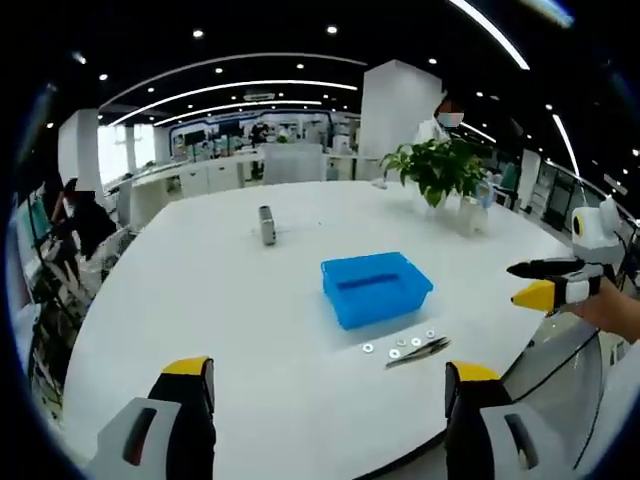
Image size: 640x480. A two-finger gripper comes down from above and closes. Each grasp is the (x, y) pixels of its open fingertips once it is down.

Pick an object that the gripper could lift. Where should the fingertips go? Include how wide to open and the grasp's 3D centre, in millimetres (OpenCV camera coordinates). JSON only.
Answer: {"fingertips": [[323, 317], [350, 303]], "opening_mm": 53, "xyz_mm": [9, 81, 320]}

